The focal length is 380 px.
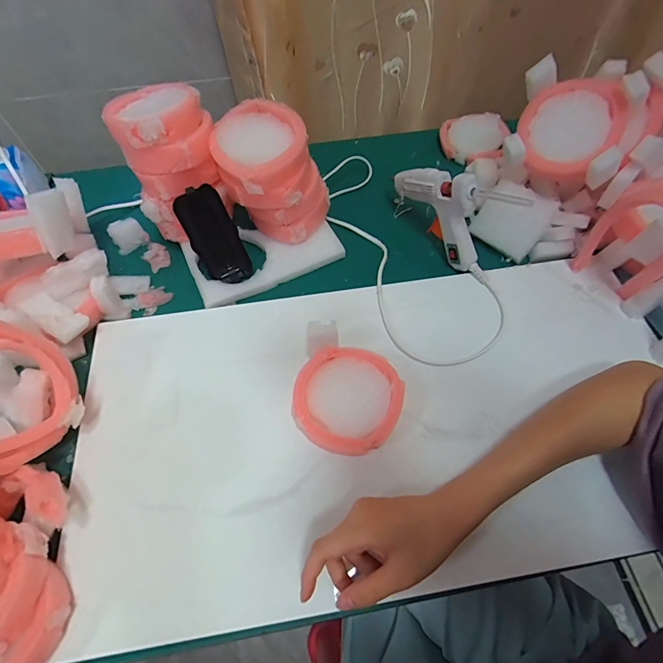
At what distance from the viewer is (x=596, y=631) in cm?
38.7

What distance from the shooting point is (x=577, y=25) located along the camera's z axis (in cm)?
65.0

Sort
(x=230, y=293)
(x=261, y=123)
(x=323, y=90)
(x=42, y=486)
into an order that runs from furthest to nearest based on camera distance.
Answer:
1. (x=323, y=90)
2. (x=230, y=293)
3. (x=261, y=123)
4. (x=42, y=486)

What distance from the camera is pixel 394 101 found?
68.1 cm

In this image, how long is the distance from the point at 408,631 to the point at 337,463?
209 millimetres

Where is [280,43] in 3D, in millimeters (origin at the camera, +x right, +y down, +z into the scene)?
(-67, -377, 498)

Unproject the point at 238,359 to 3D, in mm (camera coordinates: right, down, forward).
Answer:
(-97, 29, 397)

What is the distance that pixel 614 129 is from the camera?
400mm

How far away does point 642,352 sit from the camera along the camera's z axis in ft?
1.32

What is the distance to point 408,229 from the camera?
20.21 inches

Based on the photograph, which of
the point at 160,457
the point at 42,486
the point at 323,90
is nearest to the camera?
the point at 42,486

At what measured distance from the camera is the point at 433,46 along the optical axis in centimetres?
60.8

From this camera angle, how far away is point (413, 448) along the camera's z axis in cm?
35.1

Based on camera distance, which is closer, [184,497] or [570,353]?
[184,497]

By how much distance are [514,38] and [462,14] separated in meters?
0.10

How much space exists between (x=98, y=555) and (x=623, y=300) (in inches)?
22.49

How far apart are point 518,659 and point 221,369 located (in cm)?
39.9

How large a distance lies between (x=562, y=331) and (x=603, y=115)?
230 millimetres

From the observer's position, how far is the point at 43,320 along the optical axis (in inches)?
14.75

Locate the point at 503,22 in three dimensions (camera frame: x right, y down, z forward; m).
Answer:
(0.268, -0.480, 0.592)

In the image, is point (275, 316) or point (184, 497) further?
point (275, 316)

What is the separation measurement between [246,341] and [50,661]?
0.29m
